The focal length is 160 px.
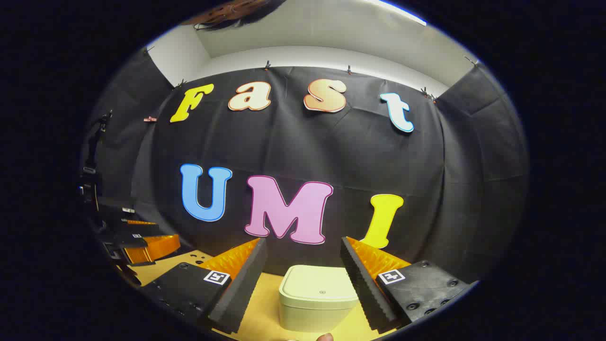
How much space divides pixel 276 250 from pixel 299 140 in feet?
1.80

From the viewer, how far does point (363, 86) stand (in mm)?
623

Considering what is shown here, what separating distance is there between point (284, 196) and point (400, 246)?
2.014ft

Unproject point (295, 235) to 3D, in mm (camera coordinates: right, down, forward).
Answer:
(-30, 271, 577)

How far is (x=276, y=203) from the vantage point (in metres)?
0.58

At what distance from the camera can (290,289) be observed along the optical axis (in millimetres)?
288

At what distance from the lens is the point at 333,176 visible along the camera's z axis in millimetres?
579

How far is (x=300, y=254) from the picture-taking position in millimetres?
591

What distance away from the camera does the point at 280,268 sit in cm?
62.3

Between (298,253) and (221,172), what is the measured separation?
0.52 meters

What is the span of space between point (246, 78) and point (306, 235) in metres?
0.93

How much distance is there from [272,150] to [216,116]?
0.36 metres

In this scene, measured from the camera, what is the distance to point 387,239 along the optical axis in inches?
21.66

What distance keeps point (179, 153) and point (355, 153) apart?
83.7cm

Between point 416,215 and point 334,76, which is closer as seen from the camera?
point 416,215

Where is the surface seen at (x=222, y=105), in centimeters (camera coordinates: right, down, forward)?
(-39.5, -39.3, 59.0)

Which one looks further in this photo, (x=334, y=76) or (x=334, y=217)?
(x=334, y=76)

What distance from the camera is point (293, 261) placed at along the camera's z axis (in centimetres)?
60.1

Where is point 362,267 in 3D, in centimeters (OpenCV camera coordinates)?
(4.1, 7.1, 8.0)

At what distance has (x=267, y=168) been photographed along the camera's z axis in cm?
59.4
